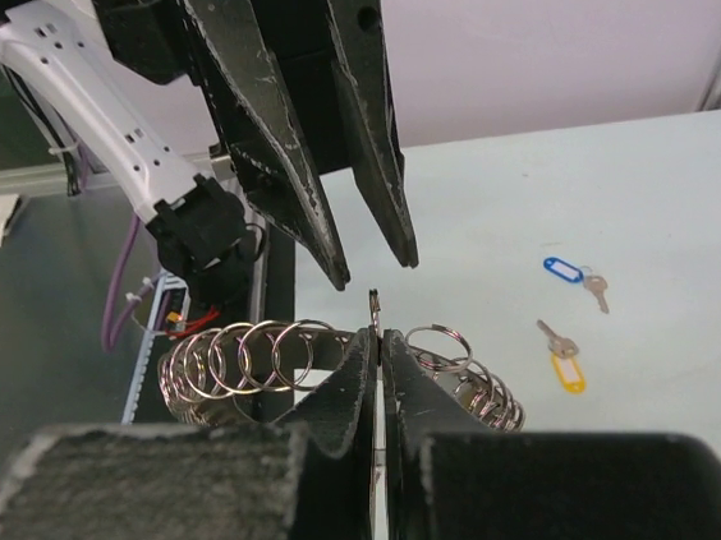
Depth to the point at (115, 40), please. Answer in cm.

approx. 29.1 cm

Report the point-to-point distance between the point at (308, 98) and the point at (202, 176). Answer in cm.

approx. 33.6 cm

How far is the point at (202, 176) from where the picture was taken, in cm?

approx. 50.2 cm

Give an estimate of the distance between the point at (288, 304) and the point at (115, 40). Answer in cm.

approx. 34.5 cm

